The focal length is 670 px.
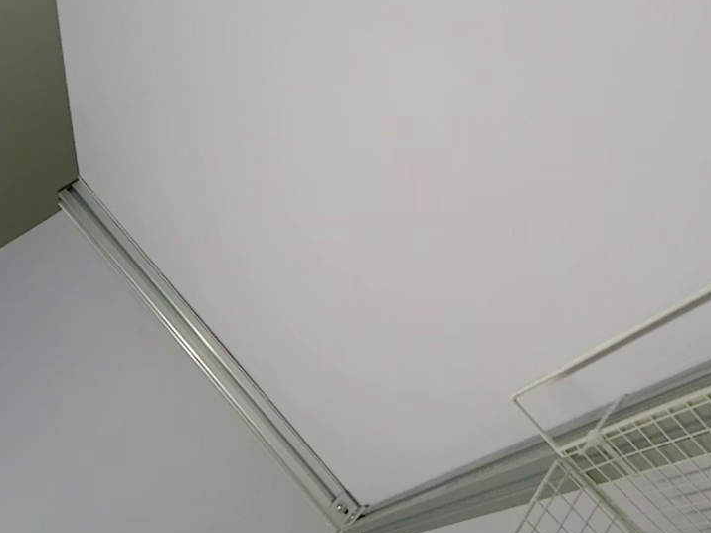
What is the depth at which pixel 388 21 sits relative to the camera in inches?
13.81

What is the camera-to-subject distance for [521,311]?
40.5cm

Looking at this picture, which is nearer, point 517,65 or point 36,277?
point 517,65

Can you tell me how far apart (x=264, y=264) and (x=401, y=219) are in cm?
23.1

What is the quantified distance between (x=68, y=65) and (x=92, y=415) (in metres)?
0.372

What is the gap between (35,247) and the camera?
0.871 metres

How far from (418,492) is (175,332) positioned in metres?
0.380

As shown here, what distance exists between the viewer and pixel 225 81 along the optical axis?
50.1 centimetres

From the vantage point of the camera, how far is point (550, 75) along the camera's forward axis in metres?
0.297

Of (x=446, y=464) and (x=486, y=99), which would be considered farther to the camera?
(x=446, y=464)

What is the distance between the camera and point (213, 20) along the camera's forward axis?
46.7 centimetres

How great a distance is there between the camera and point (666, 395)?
338mm

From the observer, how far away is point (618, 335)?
359 millimetres

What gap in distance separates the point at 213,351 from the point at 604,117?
65.7cm

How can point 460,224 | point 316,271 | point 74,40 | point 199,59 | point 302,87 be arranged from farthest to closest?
point 74,40
point 316,271
point 199,59
point 302,87
point 460,224

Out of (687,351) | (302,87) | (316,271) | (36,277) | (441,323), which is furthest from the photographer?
(36,277)

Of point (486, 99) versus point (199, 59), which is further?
point (199, 59)

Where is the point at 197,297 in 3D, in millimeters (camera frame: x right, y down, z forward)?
(-187, 34, 823)

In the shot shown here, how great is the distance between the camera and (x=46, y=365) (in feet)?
2.697

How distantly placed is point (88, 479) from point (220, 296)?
0.806ft

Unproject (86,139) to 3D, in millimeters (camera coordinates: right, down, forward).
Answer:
(-304, -136, 785)

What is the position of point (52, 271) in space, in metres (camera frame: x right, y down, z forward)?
(-0.375, 0.005, 0.865)
